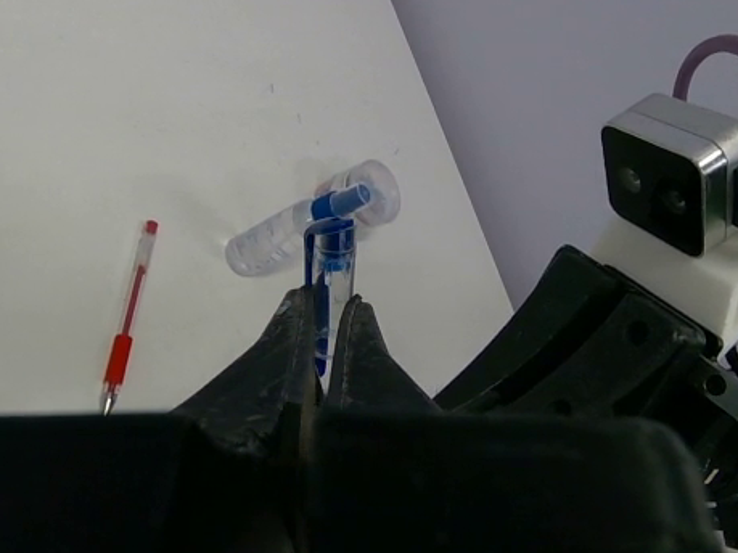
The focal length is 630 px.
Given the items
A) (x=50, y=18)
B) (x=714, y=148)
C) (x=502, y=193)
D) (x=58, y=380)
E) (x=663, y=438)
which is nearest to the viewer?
(x=663, y=438)

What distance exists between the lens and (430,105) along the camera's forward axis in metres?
0.794

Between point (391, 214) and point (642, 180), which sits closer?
point (642, 180)

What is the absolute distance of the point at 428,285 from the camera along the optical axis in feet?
2.167

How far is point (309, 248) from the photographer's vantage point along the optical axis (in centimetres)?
13.9

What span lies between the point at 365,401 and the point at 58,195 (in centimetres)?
35.9

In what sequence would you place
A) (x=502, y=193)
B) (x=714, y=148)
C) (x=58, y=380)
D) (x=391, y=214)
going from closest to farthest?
(x=714, y=148)
(x=58, y=380)
(x=391, y=214)
(x=502, y=193)

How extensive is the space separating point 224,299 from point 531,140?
48.1cm

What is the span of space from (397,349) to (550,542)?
0.561m

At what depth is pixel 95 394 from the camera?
36.3 cm

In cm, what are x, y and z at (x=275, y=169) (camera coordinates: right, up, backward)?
(-8.0, 9.2, -53.9)

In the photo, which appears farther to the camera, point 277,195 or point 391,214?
point 391,214

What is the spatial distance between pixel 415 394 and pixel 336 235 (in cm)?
5.6

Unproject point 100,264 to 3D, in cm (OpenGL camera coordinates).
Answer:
(-16.7, 0.8, -39.0)

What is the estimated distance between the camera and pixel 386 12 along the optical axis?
2.590 feet

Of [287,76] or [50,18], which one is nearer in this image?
[50,18]

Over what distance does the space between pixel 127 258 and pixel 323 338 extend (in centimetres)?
31.4

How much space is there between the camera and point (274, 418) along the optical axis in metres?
0.078

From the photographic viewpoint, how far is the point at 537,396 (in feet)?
0.641

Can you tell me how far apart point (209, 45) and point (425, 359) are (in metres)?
0.346

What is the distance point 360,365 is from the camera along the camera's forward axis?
100mm

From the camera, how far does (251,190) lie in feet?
1.671

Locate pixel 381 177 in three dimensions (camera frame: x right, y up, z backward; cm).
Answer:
(1.1, 9.0, -56.8)
